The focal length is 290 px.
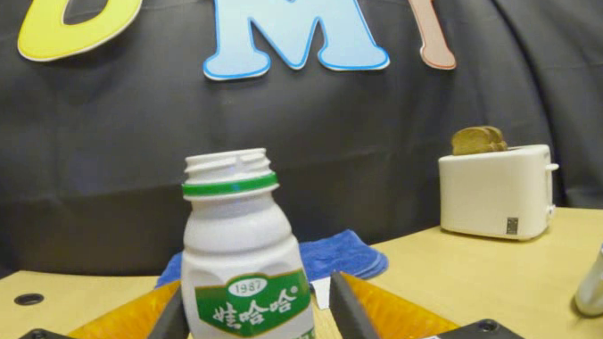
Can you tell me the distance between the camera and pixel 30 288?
1.002 feet

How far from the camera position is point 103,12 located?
0.388 m

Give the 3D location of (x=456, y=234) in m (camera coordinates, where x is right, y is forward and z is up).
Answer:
(0.319, 0.507, -0.148)

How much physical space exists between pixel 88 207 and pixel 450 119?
2.575 ft

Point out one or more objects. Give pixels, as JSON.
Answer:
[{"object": "white plastic water bottle", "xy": [251, 297]}]

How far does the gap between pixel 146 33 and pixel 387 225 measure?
0.645 metres

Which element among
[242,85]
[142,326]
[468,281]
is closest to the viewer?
[142,326]

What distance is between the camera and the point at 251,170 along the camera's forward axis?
11.1cm

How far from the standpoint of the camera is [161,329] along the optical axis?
0.087 metres

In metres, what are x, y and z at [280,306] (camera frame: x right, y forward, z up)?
(-0.006, 0.103, -0.063)

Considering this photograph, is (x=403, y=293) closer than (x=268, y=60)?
Yes

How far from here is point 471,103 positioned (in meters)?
0.628

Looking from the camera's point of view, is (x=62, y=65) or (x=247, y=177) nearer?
(x=247, y=177)

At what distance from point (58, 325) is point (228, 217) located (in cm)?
39.0

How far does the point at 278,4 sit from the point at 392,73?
286 mm

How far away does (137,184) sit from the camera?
422mm

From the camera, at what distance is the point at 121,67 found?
416 millimetres

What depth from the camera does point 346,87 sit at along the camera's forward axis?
524 mm
